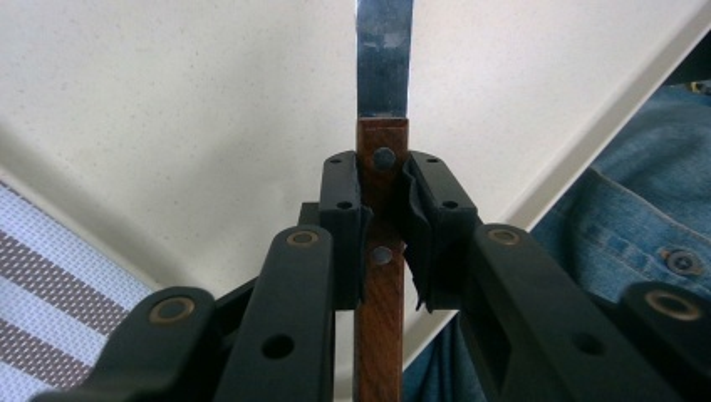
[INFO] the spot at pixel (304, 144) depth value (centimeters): 14.0
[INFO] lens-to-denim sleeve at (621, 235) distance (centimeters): 20.6
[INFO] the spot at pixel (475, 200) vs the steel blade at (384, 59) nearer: steel blade at (384, 59)
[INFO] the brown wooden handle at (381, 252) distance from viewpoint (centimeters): 9.9
